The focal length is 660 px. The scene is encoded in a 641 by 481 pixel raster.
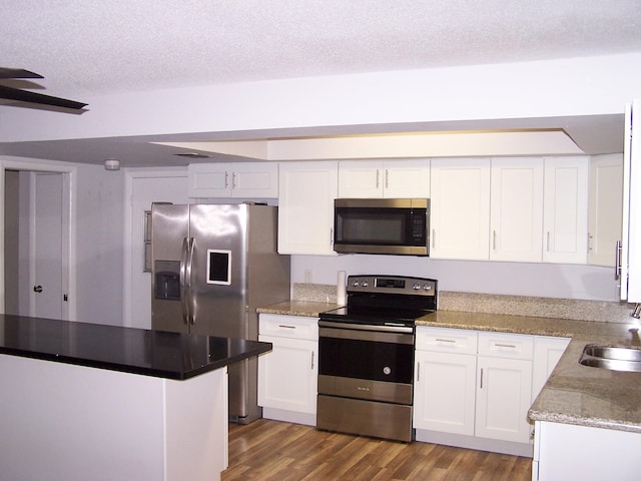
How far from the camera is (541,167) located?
14.3 feet

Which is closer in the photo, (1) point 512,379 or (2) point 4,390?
(2) point 4,390

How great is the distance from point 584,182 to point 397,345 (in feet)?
5.35

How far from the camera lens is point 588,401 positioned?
2502mm

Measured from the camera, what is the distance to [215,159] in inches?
201

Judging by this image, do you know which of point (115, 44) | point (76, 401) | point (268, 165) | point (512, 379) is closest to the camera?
point (115, 44)

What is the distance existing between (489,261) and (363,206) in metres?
0.98

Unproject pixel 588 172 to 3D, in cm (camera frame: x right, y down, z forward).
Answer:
(172, -43, 426)

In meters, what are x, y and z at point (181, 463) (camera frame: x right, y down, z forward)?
(-0.66, 1.05, 3.13)

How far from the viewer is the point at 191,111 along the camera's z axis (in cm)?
353

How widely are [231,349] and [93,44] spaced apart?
157 cm

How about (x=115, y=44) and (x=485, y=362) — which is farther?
(x=485, y=362)

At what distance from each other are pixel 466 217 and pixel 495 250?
0.30 m

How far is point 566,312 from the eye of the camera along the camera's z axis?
462 cm

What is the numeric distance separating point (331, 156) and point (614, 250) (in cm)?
202

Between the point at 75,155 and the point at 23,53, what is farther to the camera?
the point at 75,155

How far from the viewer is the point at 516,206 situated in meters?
4.46

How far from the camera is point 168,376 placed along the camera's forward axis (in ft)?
9.49

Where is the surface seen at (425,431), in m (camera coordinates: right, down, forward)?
(0.73, 1.34, 4.64)

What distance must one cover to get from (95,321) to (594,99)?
183 inches

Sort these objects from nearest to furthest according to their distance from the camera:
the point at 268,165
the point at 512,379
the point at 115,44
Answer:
the point at 115,44 → the point at 512,379 → the point at 268,165

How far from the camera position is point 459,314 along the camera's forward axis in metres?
4.83

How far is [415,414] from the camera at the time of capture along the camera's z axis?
180 inches
